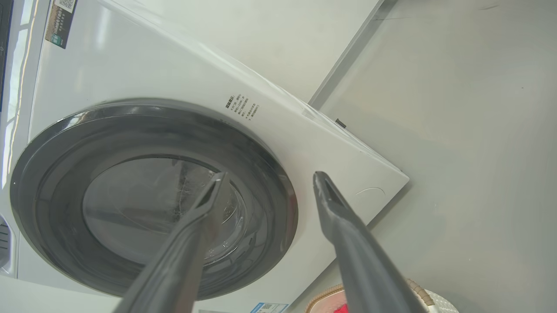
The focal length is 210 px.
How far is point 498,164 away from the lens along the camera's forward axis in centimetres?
39.7

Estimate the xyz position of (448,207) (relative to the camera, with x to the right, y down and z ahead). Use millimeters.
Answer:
(365, 71, 451)

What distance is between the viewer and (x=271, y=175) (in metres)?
0.39

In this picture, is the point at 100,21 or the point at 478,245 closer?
the point at 100,21

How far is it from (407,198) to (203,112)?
1.690 feet

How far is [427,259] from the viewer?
0.45 m

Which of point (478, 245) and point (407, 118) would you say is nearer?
point (478, 245)

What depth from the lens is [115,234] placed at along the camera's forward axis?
44.5 centimetres

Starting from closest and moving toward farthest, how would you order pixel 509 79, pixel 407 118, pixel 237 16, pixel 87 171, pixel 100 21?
pixel 100 21, pixel 87 171, pixel 509 79, pixel 407 118, pixel 237 16

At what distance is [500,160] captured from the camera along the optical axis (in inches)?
15.65

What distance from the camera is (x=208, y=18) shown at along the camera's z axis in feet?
2.51

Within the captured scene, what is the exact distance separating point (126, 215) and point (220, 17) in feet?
2.44

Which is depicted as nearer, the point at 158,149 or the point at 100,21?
the point at 100,21

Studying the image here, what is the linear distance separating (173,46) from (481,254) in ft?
2.01

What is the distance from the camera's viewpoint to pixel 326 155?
42.6 centimetres

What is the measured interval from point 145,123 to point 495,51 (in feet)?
2.46

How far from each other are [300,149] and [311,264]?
1.173ft

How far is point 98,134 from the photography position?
1.020 ft

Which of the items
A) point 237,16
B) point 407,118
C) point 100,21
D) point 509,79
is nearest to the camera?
point 100,21

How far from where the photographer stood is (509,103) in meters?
0.41

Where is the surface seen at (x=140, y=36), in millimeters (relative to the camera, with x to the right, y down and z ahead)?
(-184, -184, 278)

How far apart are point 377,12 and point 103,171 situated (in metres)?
1.18

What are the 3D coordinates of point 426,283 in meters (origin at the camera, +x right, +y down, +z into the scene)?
(0.308, 0.229, 0.435)
